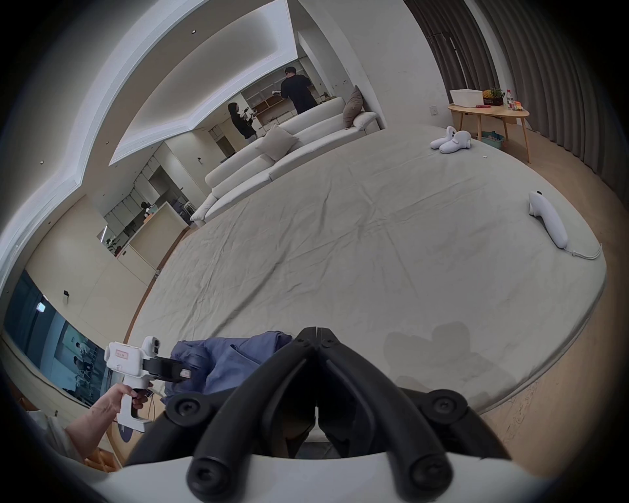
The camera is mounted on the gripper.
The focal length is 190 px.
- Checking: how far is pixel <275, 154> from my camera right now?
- Maybe 216.5 cm.
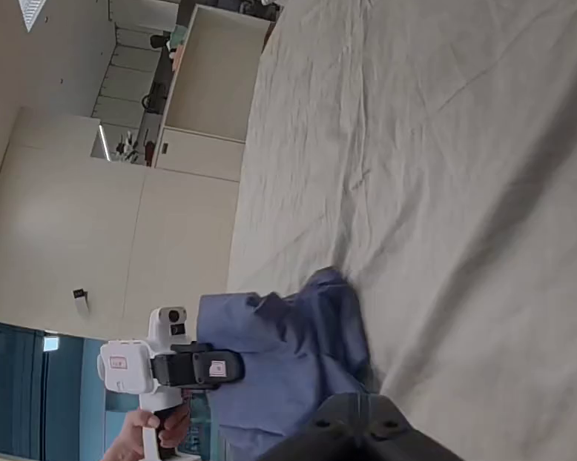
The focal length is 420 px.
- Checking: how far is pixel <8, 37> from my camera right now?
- Maybe 272.7 cm.
